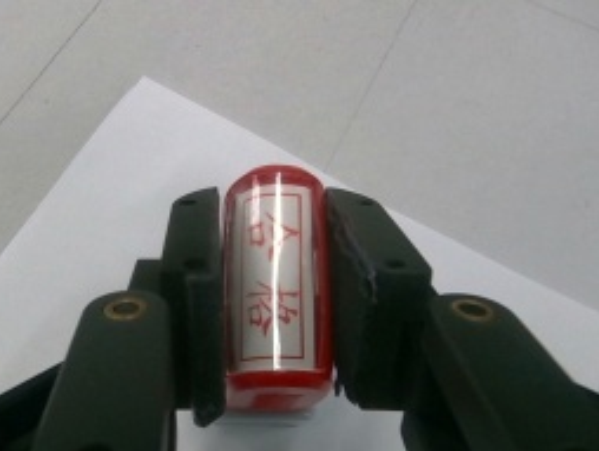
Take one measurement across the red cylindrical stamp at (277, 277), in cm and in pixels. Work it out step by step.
Physical size ≈ 5.2 cm
Opposite edges: (275, 166), (280, 409)
Size in pixels = √((280 − 275)² + (409 − 166)²) = 243 px
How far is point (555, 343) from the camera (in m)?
0.135
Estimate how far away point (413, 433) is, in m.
0.084
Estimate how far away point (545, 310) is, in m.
0.138
